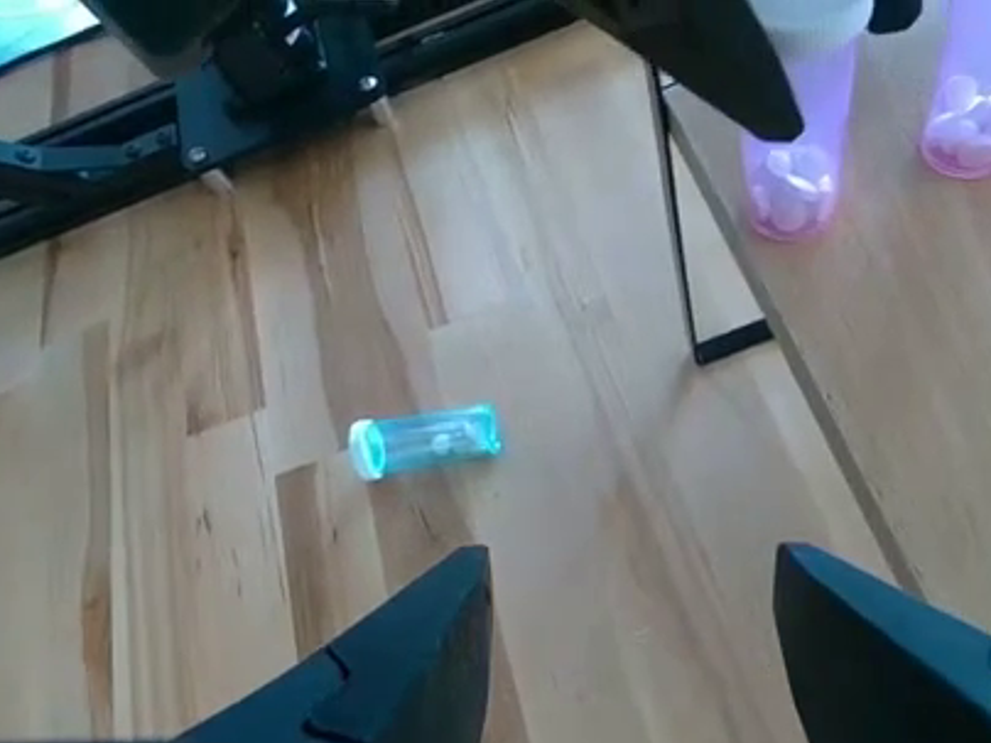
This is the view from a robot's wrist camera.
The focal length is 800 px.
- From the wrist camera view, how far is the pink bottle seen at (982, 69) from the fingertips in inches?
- The gap from the gripper tips to the pink bottle seen at (982, 69) is around 6.1 in.
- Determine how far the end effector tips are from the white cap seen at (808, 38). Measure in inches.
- Straight-line range from the fingertips to the white cap seen at (808, 38): 5.1 in.
